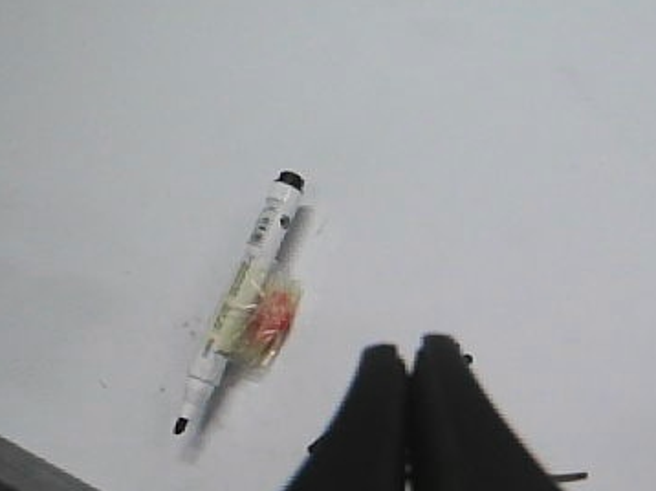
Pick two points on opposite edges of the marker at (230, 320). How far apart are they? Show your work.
True size ~ 12.9 cm
Endpoints: (180, 433), (296, 174)
Size in pixels = sqrt((296 - 180)**2 + (433 - 174)**2) = 284 px
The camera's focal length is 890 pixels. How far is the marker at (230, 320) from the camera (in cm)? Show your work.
Distance from the camera = focal length * true size / size in pixels = 890 * 12.9 / 284 = 40.4 cm
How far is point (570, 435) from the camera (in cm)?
33.6
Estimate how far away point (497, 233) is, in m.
0.393
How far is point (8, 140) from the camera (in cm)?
61.0
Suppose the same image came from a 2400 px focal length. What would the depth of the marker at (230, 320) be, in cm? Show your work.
Distance from the camera = focal length * true size / size in pixels = 2400 * 12.9 / 284 = 109.0 cm
